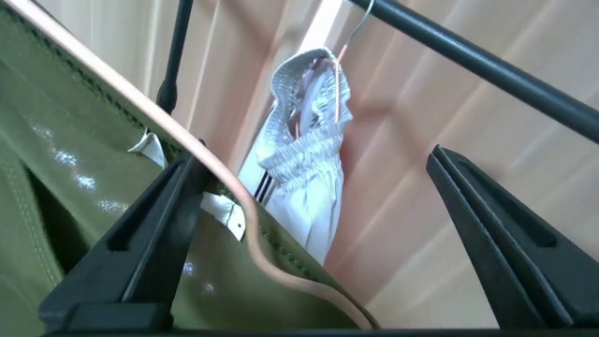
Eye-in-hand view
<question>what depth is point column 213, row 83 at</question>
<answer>approximately 71 cm</answer>
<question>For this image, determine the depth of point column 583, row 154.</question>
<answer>approximately 45 cm</answer>
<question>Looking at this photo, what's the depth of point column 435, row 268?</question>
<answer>approximately 66 cm</answer>
